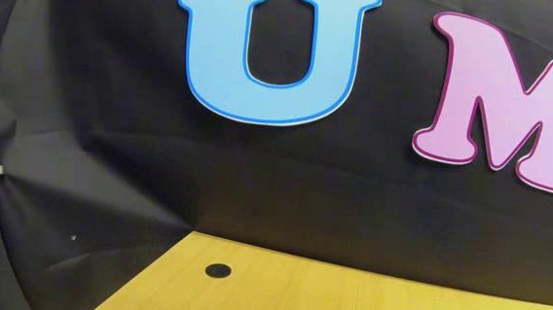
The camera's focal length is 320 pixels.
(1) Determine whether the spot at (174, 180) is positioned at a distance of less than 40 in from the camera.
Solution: Yes
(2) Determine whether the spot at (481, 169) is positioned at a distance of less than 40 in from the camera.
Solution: Yes
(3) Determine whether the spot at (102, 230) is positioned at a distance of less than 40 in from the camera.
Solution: Yes
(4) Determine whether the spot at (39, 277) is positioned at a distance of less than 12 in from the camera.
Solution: No
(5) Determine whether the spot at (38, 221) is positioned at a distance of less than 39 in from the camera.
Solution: Yes
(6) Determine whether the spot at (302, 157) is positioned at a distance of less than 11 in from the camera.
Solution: No
